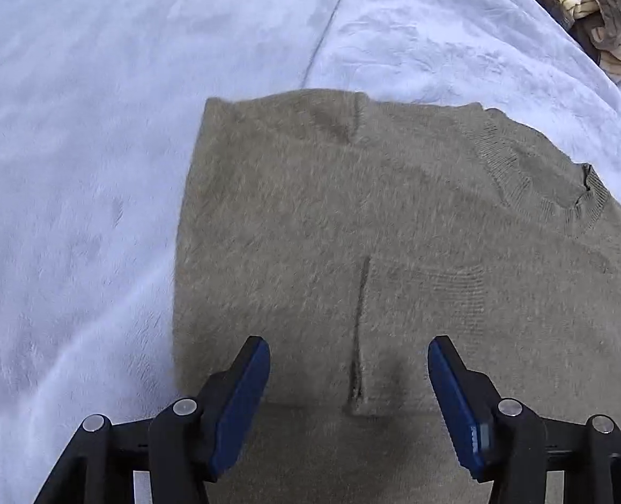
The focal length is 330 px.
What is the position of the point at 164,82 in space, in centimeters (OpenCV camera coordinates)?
(-10.2, -11.4, 18.8)

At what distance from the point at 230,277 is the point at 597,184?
334 millimetres

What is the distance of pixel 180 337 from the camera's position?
15.0cm

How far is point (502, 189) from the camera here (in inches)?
8.22

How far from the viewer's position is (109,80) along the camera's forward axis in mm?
180

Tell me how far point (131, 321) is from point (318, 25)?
0.25 m

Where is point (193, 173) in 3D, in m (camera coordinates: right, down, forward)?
(-0.066, -0.044, 0.174)

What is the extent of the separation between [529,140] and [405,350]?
0.669ft

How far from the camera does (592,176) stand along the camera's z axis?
0.23 meters

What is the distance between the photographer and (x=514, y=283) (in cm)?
19.5

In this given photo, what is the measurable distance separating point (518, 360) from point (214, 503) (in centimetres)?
20.7

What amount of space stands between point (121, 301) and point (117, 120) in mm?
115

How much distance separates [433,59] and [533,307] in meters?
0.22

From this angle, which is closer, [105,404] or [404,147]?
[105,404]

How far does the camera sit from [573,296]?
8.00 inches

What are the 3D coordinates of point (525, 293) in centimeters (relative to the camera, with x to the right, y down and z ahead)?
(15.0, 3.0, 19.5)

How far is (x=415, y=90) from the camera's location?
22.4cm

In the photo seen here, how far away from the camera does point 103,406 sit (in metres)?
0.13

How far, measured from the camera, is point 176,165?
0.570 ft

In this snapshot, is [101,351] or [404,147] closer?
[101,351]
